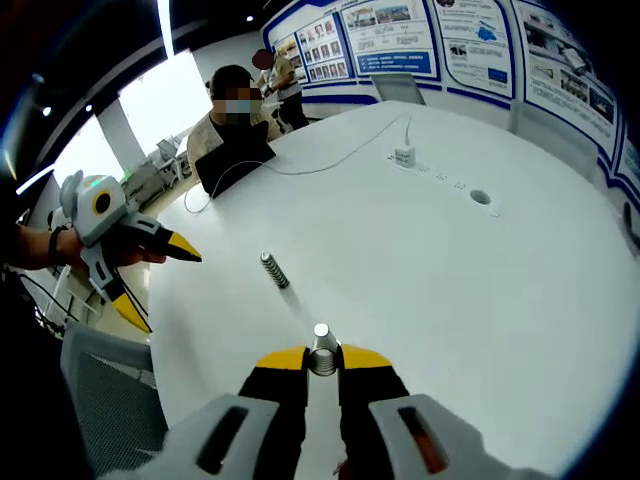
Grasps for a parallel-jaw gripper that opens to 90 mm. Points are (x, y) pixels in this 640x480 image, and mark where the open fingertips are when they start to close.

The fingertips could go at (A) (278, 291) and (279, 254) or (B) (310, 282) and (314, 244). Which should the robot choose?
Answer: A

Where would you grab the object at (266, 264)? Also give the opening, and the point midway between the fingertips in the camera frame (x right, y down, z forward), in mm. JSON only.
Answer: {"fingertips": [[272, 293], [279, 254]], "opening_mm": 56, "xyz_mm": [-57, 30, 241]}

